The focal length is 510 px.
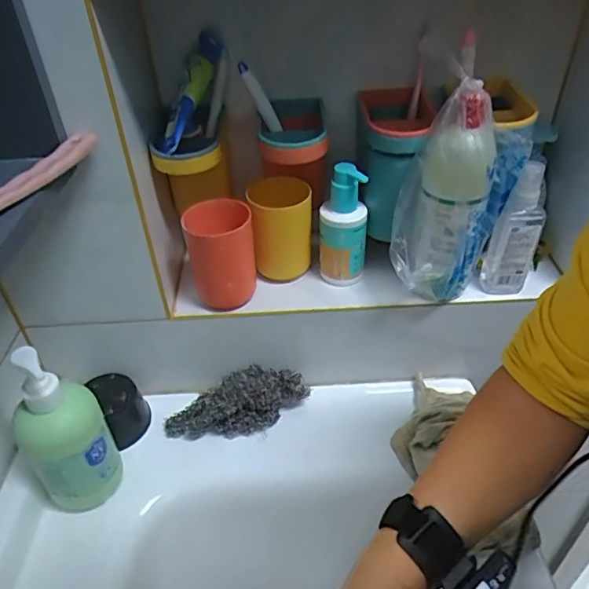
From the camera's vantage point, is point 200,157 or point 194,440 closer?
point 200,157

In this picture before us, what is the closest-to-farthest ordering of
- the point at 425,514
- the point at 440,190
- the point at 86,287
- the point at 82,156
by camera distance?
the point at 425,514, the point at 82,156, the point at 440,190, the point at 86,287

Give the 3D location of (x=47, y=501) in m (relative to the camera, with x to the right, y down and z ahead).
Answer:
(-0.238, 0.199, 0.494)

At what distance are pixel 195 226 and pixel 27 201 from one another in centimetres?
19.4

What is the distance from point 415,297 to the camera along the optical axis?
21.17 inches

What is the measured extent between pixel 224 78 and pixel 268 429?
1.222 ft

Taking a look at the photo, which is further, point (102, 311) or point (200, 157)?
point (102, 311)

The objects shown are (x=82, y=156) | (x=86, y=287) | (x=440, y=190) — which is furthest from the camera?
(x=86, y=287)

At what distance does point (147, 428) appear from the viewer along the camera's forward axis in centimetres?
57.3

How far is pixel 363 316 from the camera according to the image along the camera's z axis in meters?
0.547

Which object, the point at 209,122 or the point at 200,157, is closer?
the point at 200,157

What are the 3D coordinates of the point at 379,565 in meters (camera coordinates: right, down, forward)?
(0.056, 0.177, 0.337)

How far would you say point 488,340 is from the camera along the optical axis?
59.7 centimetres

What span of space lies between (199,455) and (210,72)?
0.396 metres

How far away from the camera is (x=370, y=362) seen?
0.591m

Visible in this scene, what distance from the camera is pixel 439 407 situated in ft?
1.805

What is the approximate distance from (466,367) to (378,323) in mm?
138

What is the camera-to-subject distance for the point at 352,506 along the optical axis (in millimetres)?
551

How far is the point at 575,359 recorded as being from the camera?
33.7 cm

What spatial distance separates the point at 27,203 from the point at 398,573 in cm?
35.0

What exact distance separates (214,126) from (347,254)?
0.199m

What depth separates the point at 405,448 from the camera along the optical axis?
53.5 centimetres

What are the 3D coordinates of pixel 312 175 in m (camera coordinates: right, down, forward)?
(0.020, -0.132, 0.567)
